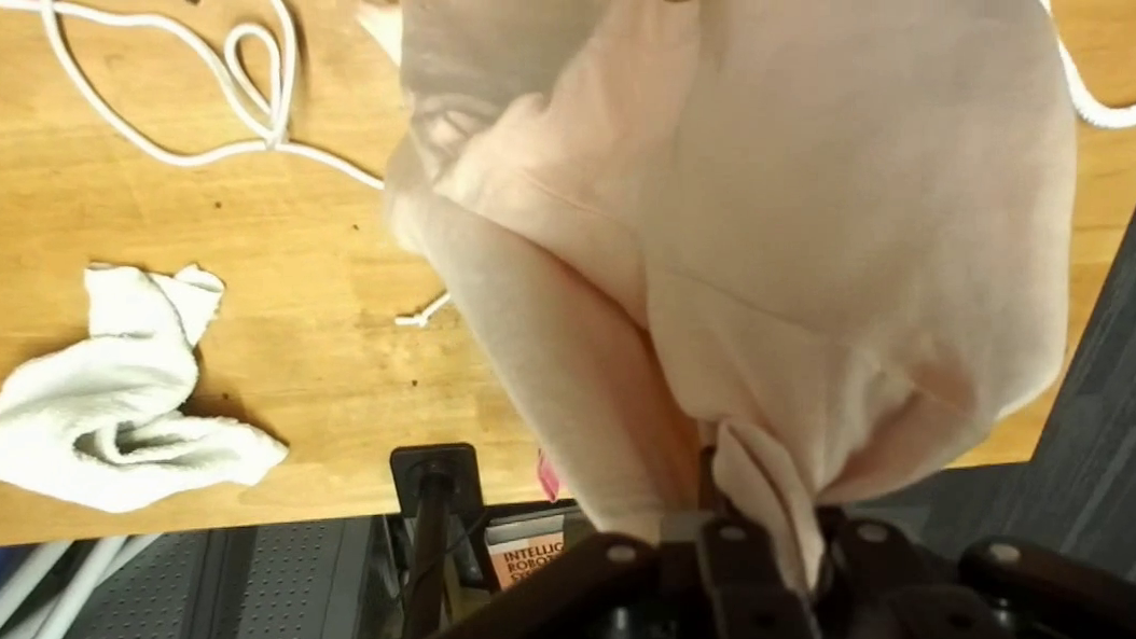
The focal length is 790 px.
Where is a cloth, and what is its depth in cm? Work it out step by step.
Position in the image: (91, 440)
Edge pixels: (90, 267), (142, 506)
Size in the image = √((142 - 90)² + (506 - 267)²) = 245 px
Real size ≈ 18.1 cm
Depth = focal length · real size / size in the image = 790 · 18.1 / 245 = 58.4 cm
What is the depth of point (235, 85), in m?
0.510
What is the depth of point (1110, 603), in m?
0.108
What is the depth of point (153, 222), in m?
0.560
